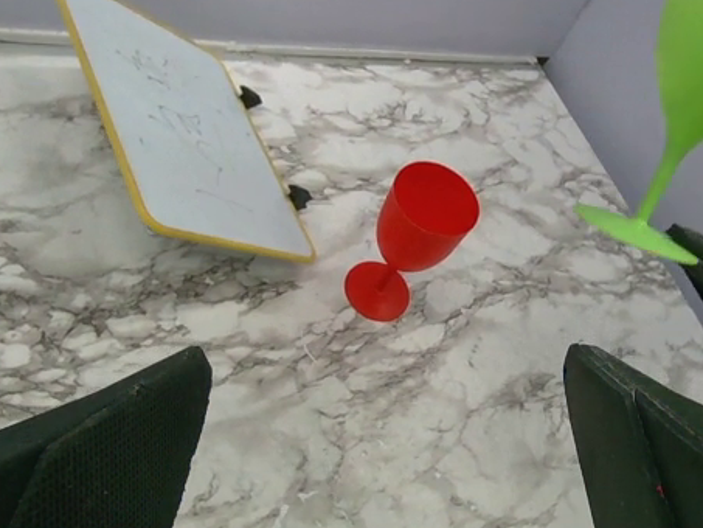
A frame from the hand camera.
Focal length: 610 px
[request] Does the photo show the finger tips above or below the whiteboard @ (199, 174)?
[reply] In the photo, the finger tips are below the whiteboard @ (199, 174).
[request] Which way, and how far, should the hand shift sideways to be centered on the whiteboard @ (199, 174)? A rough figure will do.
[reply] Around 18cm left.
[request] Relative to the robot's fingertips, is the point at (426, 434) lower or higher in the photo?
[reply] In the photo, the point at (426, 434) appears lower than the robot's fingertips.
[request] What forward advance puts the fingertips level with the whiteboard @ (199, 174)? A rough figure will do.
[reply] The whiteboard @ (199, 174): 33cm.
